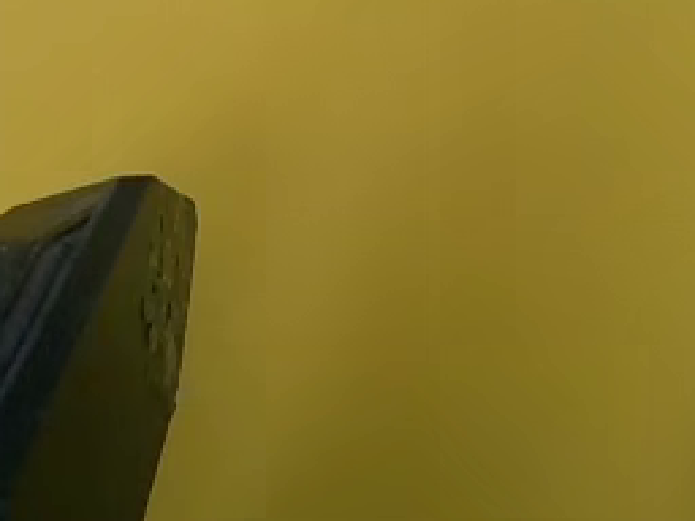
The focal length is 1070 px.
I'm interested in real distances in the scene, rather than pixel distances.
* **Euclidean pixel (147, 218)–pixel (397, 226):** 4 cm
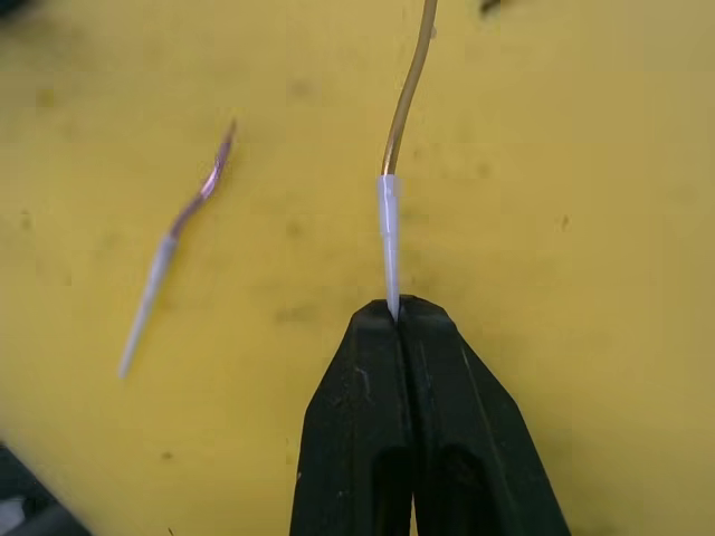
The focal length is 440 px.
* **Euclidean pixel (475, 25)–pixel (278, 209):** 11 cm
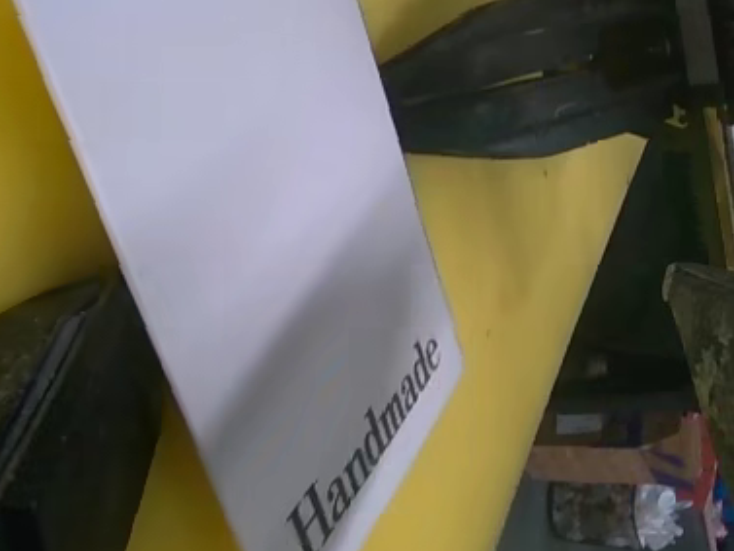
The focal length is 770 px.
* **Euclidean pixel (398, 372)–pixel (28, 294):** 6 cm
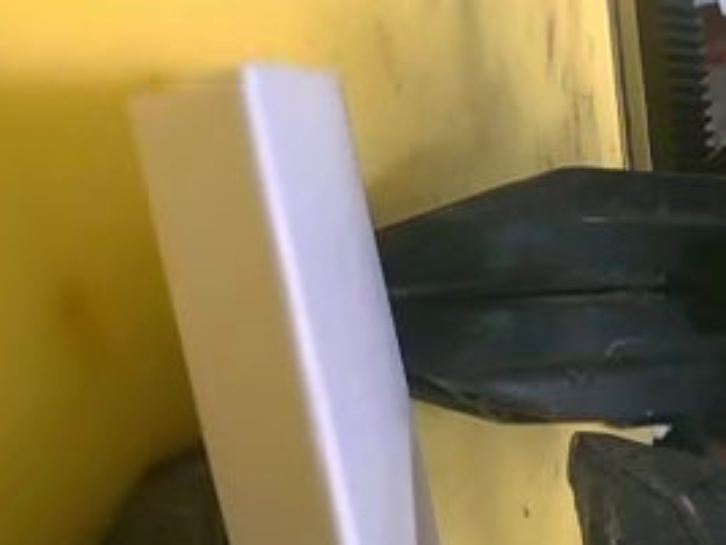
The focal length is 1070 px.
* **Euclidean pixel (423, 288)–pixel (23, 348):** 5 cm
